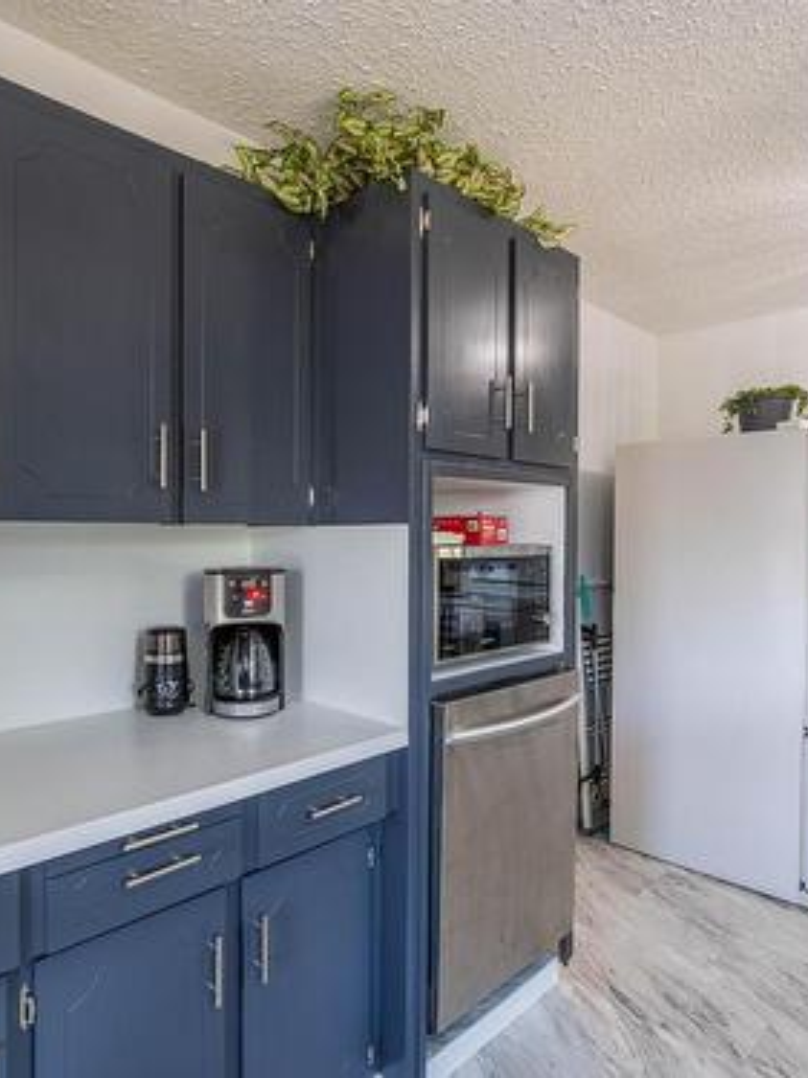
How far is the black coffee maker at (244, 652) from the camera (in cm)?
186.9
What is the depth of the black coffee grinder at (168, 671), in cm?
188.4
